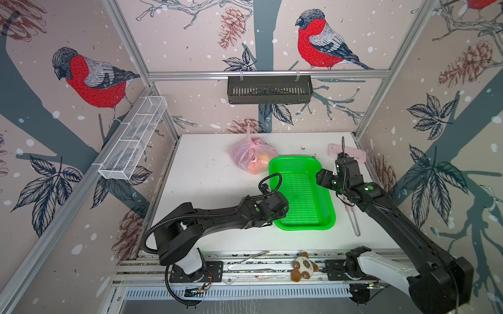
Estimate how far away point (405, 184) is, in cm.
87.3
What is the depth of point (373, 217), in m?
0.530
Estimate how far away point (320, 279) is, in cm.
72.4
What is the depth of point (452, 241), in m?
0.656
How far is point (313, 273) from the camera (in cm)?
72.7
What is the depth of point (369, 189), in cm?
55.2
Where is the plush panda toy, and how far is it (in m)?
(303, 267), 0.729 m
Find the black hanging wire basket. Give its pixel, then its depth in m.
(241, 89), 0.974 m
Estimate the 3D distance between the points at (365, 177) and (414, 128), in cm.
34.9
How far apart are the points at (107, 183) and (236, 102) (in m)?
0.634
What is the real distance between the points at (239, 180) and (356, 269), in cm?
62.9
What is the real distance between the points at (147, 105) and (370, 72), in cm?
112.1
